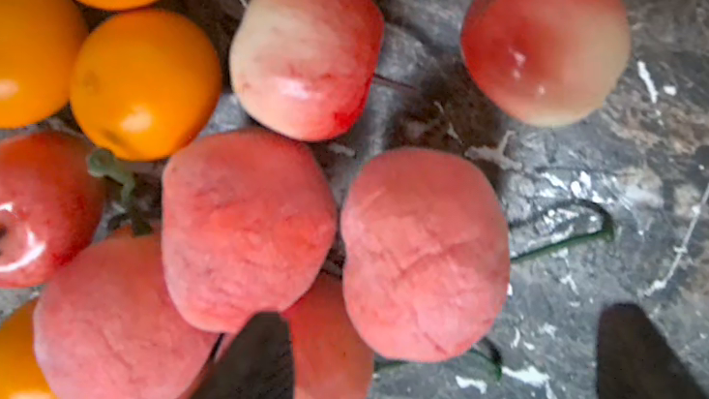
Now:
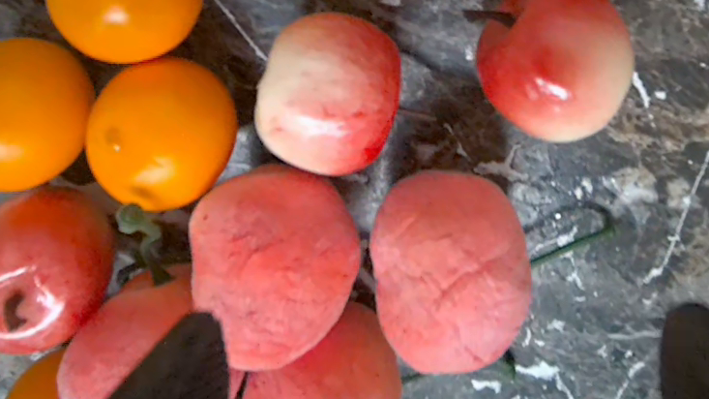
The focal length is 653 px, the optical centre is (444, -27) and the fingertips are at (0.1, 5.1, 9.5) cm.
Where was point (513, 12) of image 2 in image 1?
out of view
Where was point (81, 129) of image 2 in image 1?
[68, 72]
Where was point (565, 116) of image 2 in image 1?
[548, 98]
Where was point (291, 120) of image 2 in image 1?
[258, 77]
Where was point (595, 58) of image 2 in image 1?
[581, 37]
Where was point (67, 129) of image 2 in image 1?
[57, 71]
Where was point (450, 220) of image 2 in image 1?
[416, 197]
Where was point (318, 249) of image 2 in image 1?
[282, 214]
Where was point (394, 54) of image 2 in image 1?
[375, 20]
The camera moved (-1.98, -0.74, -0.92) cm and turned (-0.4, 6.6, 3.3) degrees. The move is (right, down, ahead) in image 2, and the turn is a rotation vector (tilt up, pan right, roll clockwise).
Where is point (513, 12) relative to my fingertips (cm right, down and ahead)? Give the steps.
Match in image 1: out of view, so can't triangulate
Estimated depth: about 14.9 cm
Right of the camera = (x - centre x) * depth / focal length = (513 - 444) * 14.9 / 653 = 1.6 cm
Down from the camera = (y - centre y) * depth / focal length = (12 - (-27)) * 14.9 / 653 = 0.9 cm
Offset = (right, down, depth) - fingertips = (1.6, 0.9, 14.9) - (0.1, 5.1, 9.5) = (1.5, -4.2, 5.4) cm
Would the fingertips close on that exact spot? no
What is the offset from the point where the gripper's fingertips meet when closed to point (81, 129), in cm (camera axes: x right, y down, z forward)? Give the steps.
Match in image 1: (68, 72)
Lens distortion: small
Corrected for the turn = (68, 72) rotated by (0.4, -6.6, -3.3) degrees = (-32, 100)
Disparity in x = -32 - 81 = -113 px
Pixels from centre = -32 - 444 = -476 px
Depth = (focal length * move right - pixels from centre * move ahead) / disparity = (653 * (-1.98) - (-476) * (-0.92)) / (-113) = (-1292.94 - 437.92) / (-113) = -1730.86 / (-113) = 15.3 cm
Right of the camera: about -8.5 cm
Down from the camera: about 3.4 cm
Offset = (right, down, depth) - fingertips = (-8.5, 3.4, 15.3) - (0.1, 5.1, 9.5) = (-8.6, -1.7, 5.8) cm
Would the fingertips close on that exact spot? no
